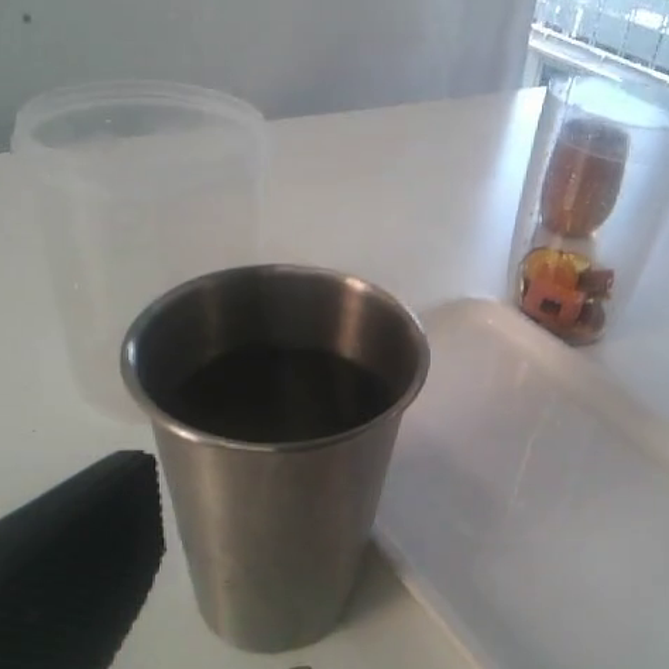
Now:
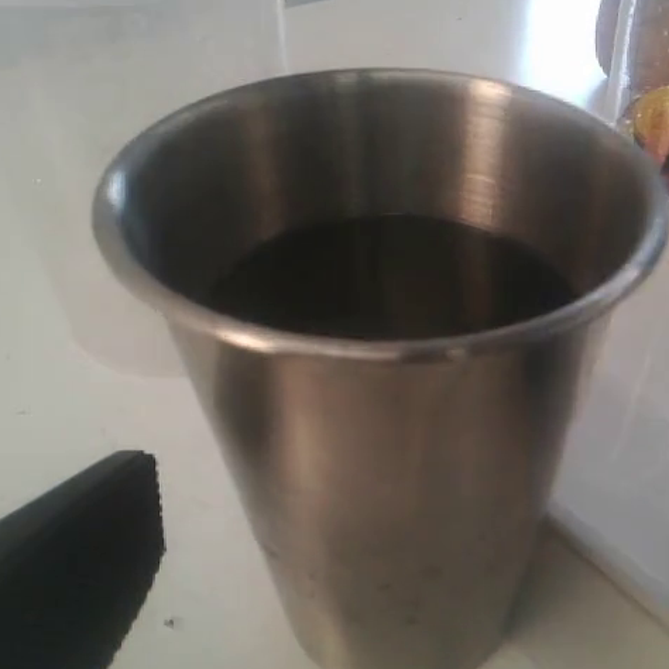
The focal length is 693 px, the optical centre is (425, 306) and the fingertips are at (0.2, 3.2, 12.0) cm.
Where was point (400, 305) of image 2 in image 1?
[291, 405]
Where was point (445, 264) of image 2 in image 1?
[326, 378]
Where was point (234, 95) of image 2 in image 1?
[199, 281]
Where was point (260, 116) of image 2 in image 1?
[213, 292]
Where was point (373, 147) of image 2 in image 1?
[281, 308]
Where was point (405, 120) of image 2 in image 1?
[301, 295]
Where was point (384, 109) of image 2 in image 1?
[287, 289]
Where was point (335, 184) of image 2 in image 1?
[257, 327]
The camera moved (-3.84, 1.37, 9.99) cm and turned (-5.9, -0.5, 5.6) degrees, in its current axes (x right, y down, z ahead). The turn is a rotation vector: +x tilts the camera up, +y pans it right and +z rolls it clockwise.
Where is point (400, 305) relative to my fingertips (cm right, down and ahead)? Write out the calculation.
In image 1: (291, 405)
Lens distortion: small
Corrected for the turn = (291, 405) rotated by (5.9, 0.5, -5.6) degrees = (305, 345)
Shift in x = 305 - 400 = -95 px
Pixels from centre = 305 - 425 = -120 px
Depth = (focal length * move right - pixels from centre * move ahead) / shift = (693 * (-3.84) - (-120) * 9.99) / (-95) = (-2661.12 - (-1198.8)) / (-95) = -1462.32 / (-95) = 15.4 cm
Right of the camera = (x - centre x) * depth / focal length = (400 - 425) * 15.4 / 693 = -0.6 cm
Down from the camera = (y - centre y) * depth / focal length = (305 - 306) * 15.4 / 693 = 0.0 cm
Offset = (right, down, depth) - fingertips = (-0.6, 0.0, 15.4) - (0.2, 3.2, 12.0) = (-0.8, -3.2, 3.4) cm
Is that point where the fingertips would close? no
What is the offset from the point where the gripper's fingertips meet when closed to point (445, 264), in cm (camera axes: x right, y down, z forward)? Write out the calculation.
In image 1: (326, 378)
Lens distortion: small
Corrected for the turn = (326, 378) rotated by (5.9, 0.5, -5.6) degrees = (337, 315)
Shift in x = 337 - 445 = -108 px
Pixels from centre = 337 - 425 = -88 px
Depth = (focal length * move right - pixels from centre * move ahead) / shift = (693 * (-3.84) - (-88) * 9.99) / (-108) = (-2661.12 - (-879.12)) / (-108) = -1782 / (-108) = 16.5 cm
Right of the camera = (x - centre x) * depth / focal length = (445 - 425) * 16.5 / 693 = 0.5 cm
Down from the camera = (y - centre y) * depth / focal length = (264 - 306) * 16.5 / 693 = -1.0 cm
Offset = (right, down, depth) - fingertips = (0.5, -1.0, 16.5) - (0.2, 3.2, 12.0) = (0.3, -4.2, 4.5) cm
Is that point where the fingertips would close? no
